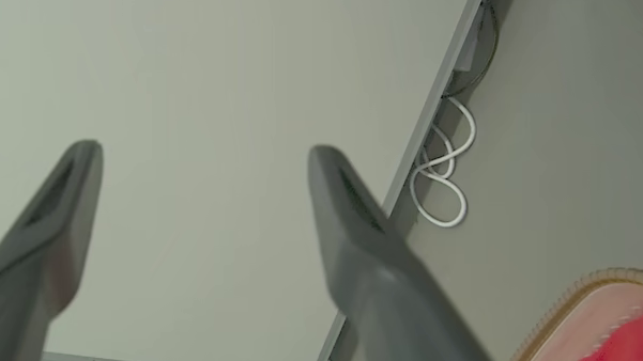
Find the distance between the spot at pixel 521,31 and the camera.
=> 0.807 meters
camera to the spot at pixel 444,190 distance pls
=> 0.935 meters
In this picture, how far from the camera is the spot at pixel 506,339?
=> 0.768 meters
